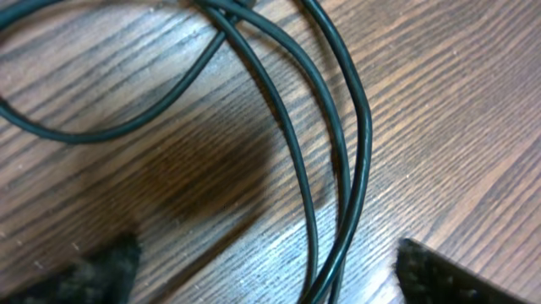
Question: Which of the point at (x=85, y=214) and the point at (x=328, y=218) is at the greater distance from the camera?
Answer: The point at (x=328, y=218)

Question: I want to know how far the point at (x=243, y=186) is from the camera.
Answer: Approx. 10.9 centimetres

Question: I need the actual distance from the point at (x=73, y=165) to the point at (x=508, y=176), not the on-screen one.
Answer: Approx. 20.1 centimetres

